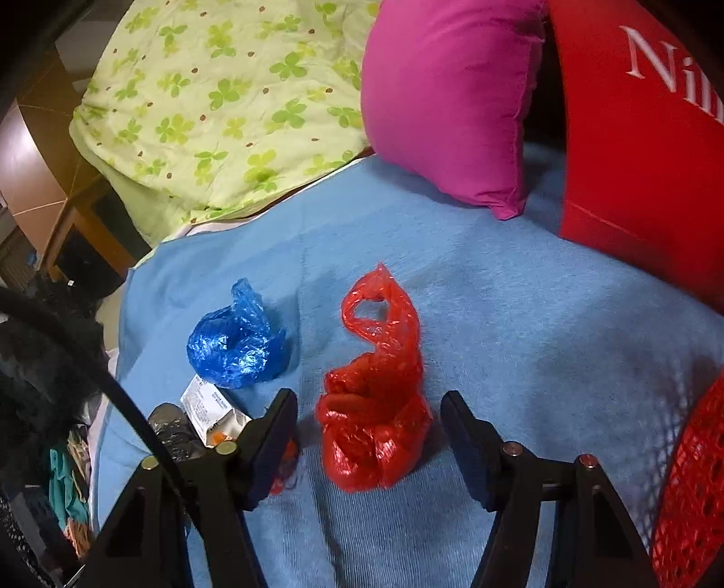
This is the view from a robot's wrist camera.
From the lens, point (505, 224) is about 23.0 cm away.
Subtracting the depth of point (453, 413) from that of point (514, 248) gives 10.9 cm.
Between the pink pillow seen at (452, 99) and point (345, 545), the greater distance from the camera belongs to the pink pillow seen at (452, 99).
As far as I can tell, point (411, 160) is 30.3 cm from the camera.
Measured from the camera, point (431, 200) is 29.8 cm away.
Relative to the camera, point (300, 408) sits at a depth of 19.1 cm.
In the real scene, point (505, 224) and the pink pillow seen at (452, 99) are separated by 13.0 cm, point to point.
